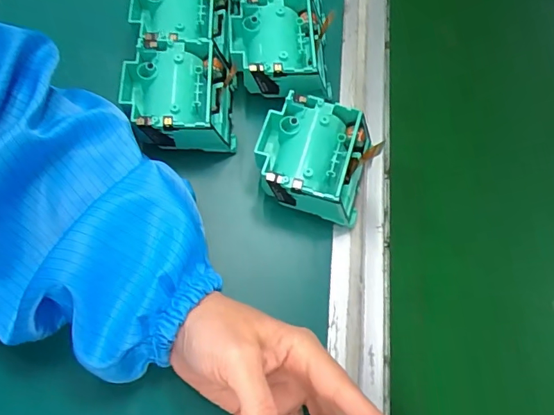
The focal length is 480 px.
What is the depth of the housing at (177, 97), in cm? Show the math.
Edge pixels: (118, 99), (231, 98)
Physical size ≈ 8.5 cm
Size in pixels = √((231 - 118)² + (99 - 98)²) = 113 px
Depth = focal length × physical size / size in pixels = 480 × 8.5 / 113 = 36.1 cm
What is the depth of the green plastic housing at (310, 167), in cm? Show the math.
Edge pixels: (267, 113), (379, 152)
Physical size ≈ 8.6 cm
Size in pixels = √((379 - 267)² + (152 - 113)²) = 119 px
Depth = focal length × physical size / size in pixels = 480 × 8.6 / 119 = 34.7 cm
